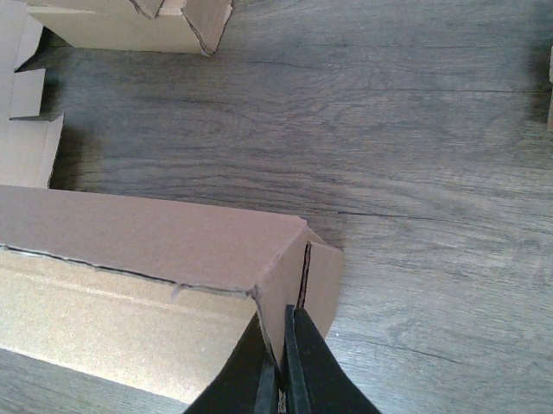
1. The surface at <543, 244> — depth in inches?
9.8
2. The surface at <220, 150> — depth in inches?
12.9
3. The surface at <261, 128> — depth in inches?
12.6
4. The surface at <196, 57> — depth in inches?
13.8
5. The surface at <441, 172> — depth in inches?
10.8
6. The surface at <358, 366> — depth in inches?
10.6
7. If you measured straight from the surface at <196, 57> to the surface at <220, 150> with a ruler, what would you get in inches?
4.3
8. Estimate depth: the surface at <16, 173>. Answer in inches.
15.1
